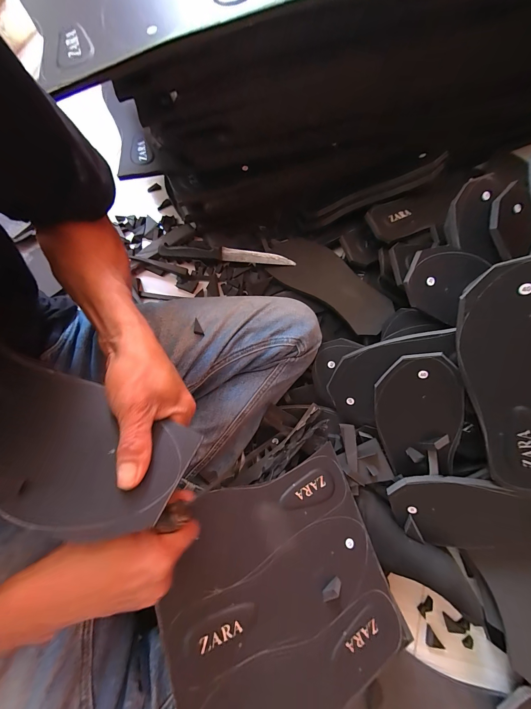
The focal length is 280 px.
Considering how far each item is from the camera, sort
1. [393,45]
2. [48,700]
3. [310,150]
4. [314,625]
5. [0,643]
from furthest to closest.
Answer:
1. [310,150]
2. [393,45]
3. [314,625]
4. [48,700]
5. [0,643]

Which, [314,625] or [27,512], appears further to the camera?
[314,625]

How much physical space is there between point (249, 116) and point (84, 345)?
1.349 ft

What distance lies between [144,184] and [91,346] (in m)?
0.425

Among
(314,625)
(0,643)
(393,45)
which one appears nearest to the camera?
(0,643)

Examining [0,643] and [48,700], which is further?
[48,700]

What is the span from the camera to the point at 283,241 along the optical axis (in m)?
0.546

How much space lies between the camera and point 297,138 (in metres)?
0.464

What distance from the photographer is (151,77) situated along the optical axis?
1.071ft

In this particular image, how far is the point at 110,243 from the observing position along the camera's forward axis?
300 millimetres

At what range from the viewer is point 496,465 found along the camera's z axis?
0.331 m

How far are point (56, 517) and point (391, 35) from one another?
629 millimetres

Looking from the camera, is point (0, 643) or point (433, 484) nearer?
point (0, 643)

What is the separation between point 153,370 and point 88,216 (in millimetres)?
197

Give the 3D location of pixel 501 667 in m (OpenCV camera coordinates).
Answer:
(0.332, 0.441, 0.391)

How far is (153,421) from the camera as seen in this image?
0.227 m

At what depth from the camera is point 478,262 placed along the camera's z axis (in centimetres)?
36.2

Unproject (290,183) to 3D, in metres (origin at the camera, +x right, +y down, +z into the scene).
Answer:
(0.048, -0.325, 0.528)

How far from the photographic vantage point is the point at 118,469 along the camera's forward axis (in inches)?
7.83

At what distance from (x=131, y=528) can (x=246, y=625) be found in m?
0.218

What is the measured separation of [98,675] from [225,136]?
2.248ft

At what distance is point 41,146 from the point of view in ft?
0.784

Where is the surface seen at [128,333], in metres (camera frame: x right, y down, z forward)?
(-0.115, -0.018, 0.233)
